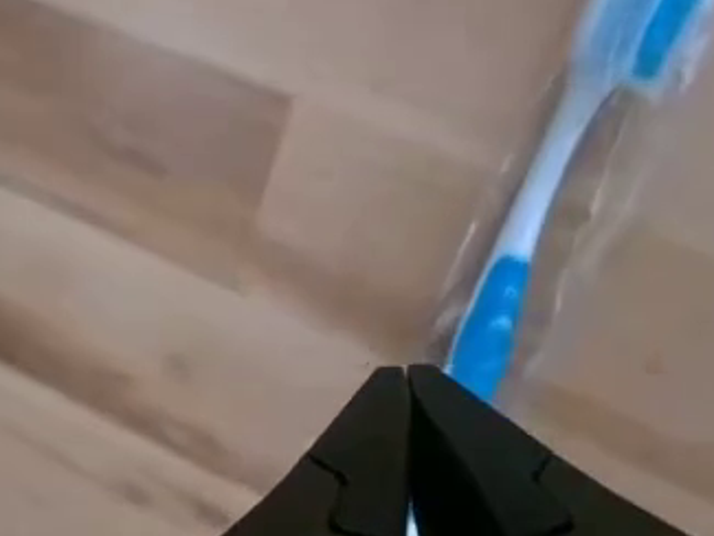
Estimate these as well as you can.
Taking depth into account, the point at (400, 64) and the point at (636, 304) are 64 millimetres apart.
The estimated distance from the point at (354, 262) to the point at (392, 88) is 36 millimetres.
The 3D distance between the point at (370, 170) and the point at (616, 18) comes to 53 millimetres.
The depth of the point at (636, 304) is 134 millimetres.
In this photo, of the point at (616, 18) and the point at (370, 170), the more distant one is the point at (370, 170).
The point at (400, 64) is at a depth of 139 millimetres.
